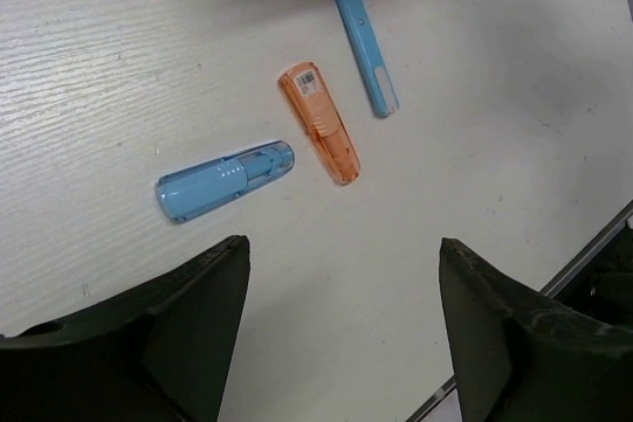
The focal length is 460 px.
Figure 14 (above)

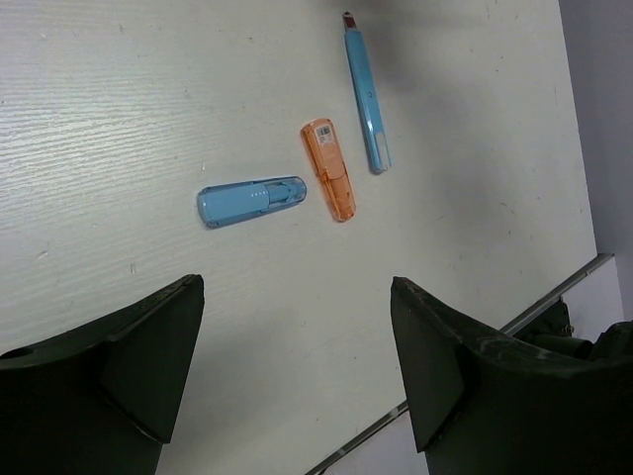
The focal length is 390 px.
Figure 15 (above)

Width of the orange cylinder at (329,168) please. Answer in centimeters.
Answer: 2.5 cm
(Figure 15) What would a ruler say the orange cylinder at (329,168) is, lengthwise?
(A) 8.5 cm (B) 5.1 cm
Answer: (A) 8.5 cm
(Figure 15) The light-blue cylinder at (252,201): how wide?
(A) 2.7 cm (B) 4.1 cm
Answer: (A) 2.7 cm
